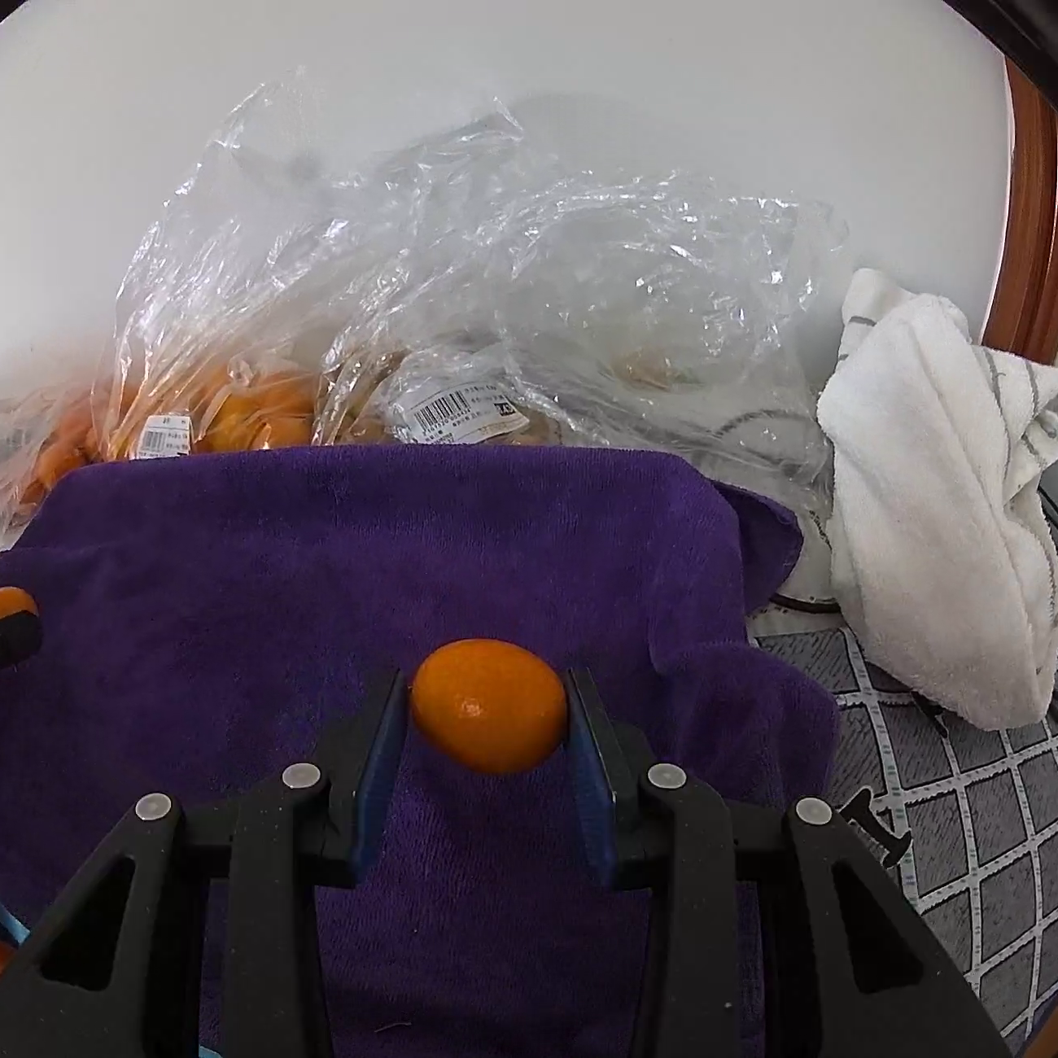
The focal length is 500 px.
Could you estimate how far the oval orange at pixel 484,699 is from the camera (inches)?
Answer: approx. 3.9 inches
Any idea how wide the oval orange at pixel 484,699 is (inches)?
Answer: approx. 1.4 inches
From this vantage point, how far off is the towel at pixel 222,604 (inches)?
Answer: approx. 7.4 inches
